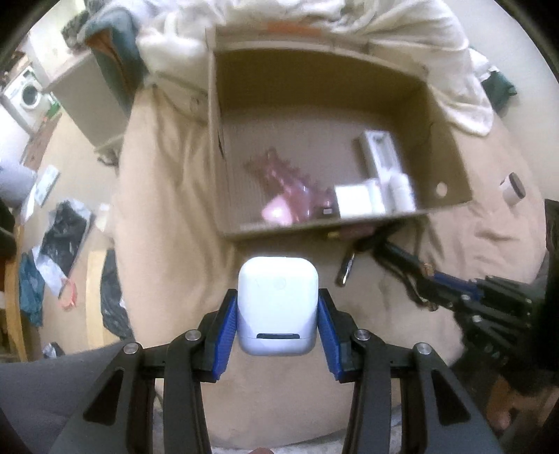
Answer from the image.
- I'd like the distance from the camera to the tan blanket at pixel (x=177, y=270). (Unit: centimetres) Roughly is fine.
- Around 22 cm.
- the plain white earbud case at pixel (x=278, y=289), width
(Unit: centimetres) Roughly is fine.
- About 4 cm.
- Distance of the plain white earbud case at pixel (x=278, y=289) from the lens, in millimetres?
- 105 mm or so.
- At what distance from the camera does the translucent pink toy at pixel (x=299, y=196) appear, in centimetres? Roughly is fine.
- Somewhere near 24 cm.
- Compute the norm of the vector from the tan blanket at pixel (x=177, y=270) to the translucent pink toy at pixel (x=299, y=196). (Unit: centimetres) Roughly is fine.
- It's about 16 cm.
